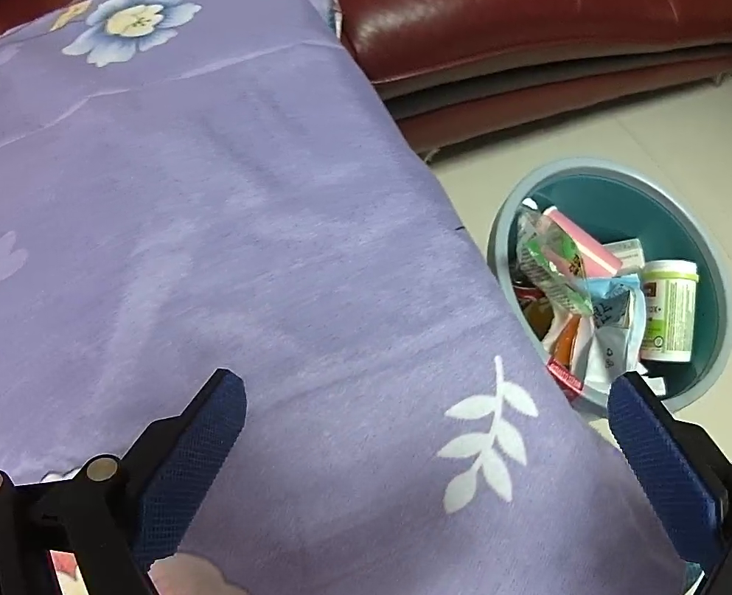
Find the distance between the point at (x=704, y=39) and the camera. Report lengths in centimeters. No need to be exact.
71
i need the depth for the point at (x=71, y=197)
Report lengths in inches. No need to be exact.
10
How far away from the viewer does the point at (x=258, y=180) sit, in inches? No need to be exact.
10
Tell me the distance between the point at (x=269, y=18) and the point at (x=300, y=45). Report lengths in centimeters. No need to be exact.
6
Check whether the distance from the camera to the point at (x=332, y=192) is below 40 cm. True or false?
true
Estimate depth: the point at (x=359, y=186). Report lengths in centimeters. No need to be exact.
25
